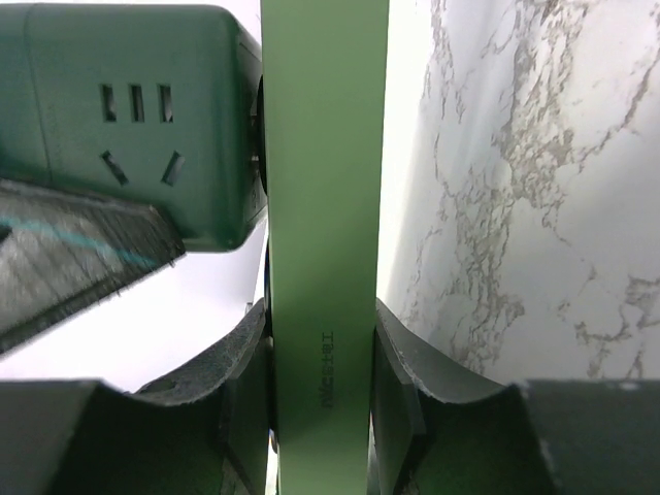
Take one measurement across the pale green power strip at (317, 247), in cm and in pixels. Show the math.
True size ≈ 2.7 cm
Edge pixels: (270, 247), (376, 247)
Size in the image = 376 − 270 = 106 px
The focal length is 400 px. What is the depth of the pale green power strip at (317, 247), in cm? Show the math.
Depth = focal length × true size ÷ size in the image = 400 × 2.7 ÷ 106 = 10.2 cm
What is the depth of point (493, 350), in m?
0.111
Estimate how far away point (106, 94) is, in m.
0.085
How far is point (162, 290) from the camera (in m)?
0.658
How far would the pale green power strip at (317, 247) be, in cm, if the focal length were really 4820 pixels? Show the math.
Depth = focal length × true size ÷ size in the image = 4820 × 2.7 ÷ 106 = 122.8 cm
